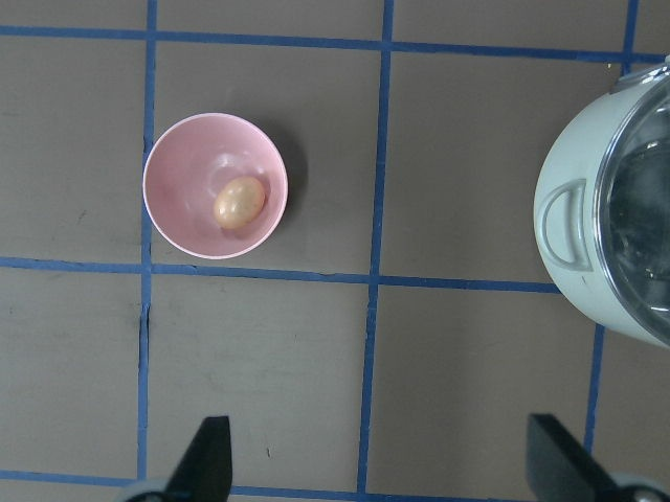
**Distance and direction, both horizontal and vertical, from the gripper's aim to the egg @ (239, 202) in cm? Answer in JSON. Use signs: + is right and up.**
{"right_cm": -10.8, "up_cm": 7.3}

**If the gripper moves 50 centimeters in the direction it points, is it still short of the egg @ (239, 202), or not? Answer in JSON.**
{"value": false}

